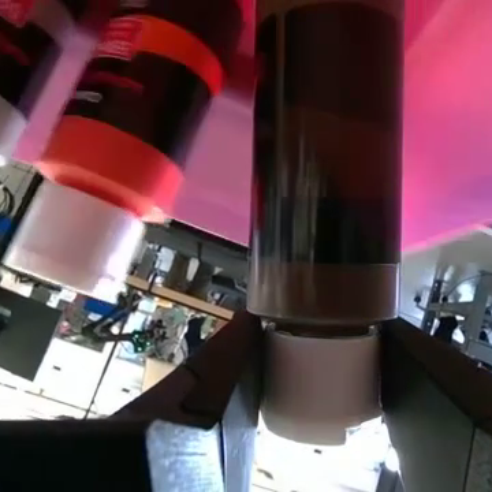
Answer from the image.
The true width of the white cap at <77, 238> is 2.7 cm.
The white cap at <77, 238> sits 10.1 cm from the camera.
